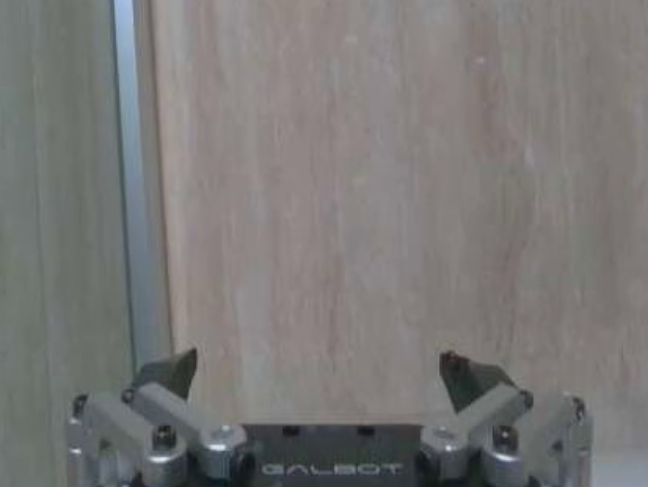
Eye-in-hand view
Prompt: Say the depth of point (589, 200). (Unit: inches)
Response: About 20.1 in.

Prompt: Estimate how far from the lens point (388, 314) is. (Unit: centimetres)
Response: About 53.2 cm.

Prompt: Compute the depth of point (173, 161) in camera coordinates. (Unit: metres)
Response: About 0.539 m.

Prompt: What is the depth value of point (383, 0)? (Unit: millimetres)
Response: About 509 mm.

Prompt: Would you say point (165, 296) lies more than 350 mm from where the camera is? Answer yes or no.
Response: Yes.

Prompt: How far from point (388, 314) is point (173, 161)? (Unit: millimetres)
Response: About 262 mm.

